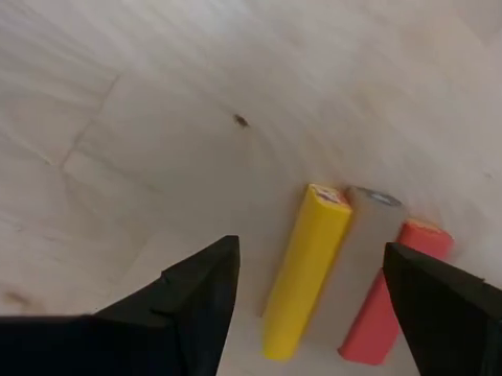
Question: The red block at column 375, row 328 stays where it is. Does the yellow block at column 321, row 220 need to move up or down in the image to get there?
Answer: Down

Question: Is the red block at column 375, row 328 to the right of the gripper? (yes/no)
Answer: Yes

